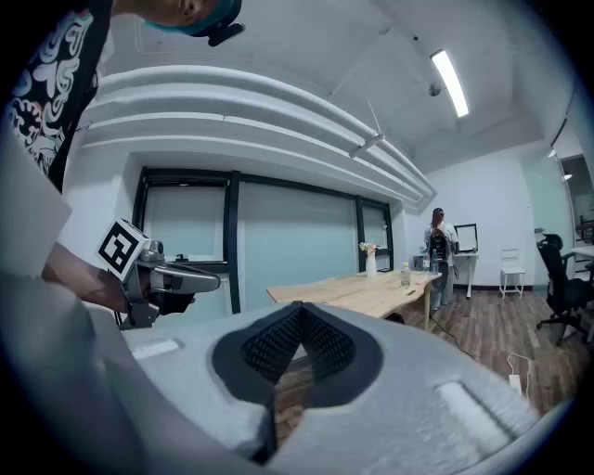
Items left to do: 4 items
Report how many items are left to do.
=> 4 items
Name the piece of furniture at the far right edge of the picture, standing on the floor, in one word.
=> Chair
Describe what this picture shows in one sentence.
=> A fisheye view past a gripper's dark textured jaws shows a room with a wooden table, a person close by on the left holding another gripper device, and a second person standing in the background.
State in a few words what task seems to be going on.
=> Using hand-held grippers near a table
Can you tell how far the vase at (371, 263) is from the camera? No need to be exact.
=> Looks like 1.3 meters.
